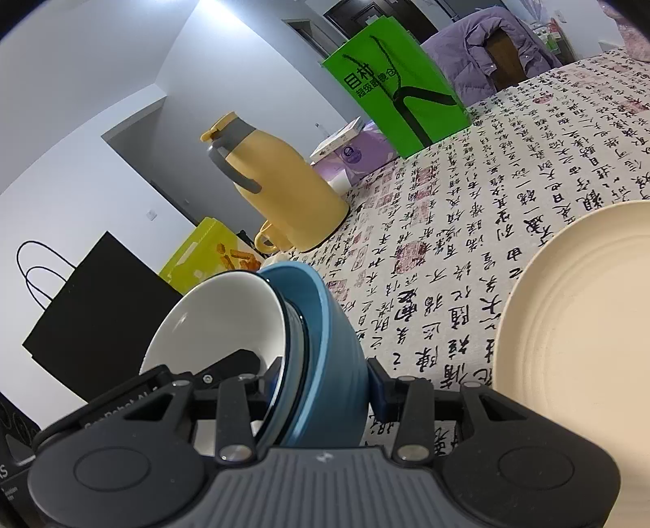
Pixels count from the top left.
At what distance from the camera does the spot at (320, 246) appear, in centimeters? 57.9 cm
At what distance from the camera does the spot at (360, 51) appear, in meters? 0.429 m
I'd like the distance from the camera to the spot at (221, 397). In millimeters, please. 81 mm
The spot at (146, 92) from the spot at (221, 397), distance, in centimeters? 395.9 cm
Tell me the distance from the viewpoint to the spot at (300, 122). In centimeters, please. 261.0 cm
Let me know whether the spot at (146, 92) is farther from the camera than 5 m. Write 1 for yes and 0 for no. 0
